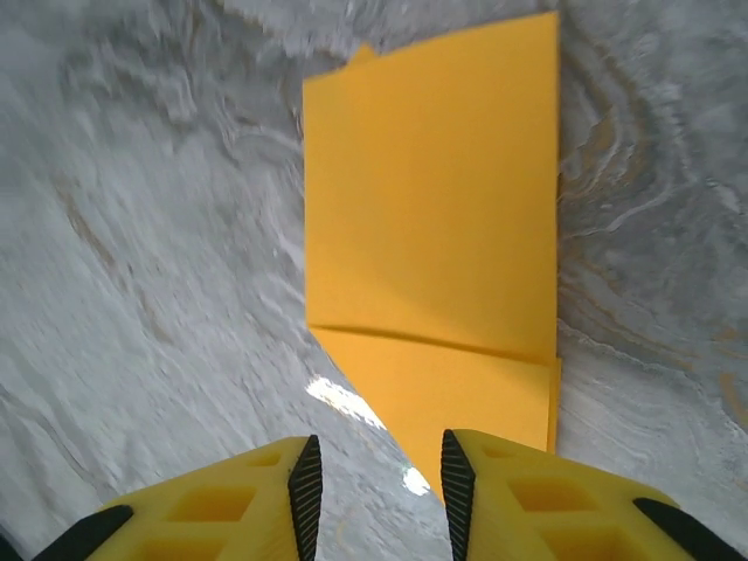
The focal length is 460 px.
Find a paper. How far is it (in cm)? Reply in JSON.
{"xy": [433, 137], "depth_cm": 15.3}
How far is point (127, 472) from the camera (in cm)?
23.2
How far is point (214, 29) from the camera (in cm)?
19.5
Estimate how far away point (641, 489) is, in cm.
6.5
